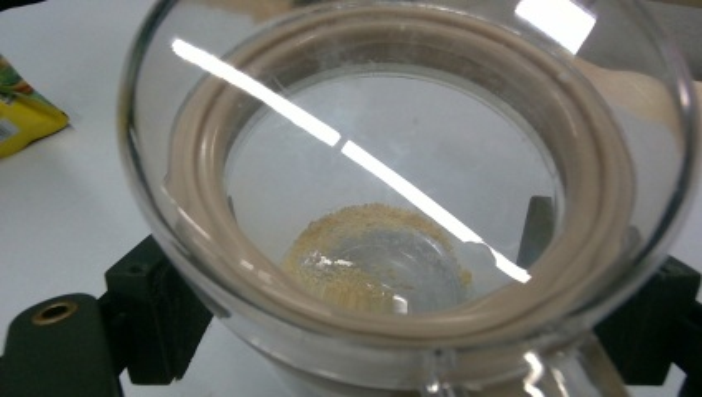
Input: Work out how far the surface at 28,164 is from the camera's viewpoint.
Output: 228 mm
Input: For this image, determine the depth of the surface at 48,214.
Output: 199 mm
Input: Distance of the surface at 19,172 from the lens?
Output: 224 mm
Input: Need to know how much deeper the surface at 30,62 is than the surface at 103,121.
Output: 69 mm
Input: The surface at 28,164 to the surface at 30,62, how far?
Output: 161 mm
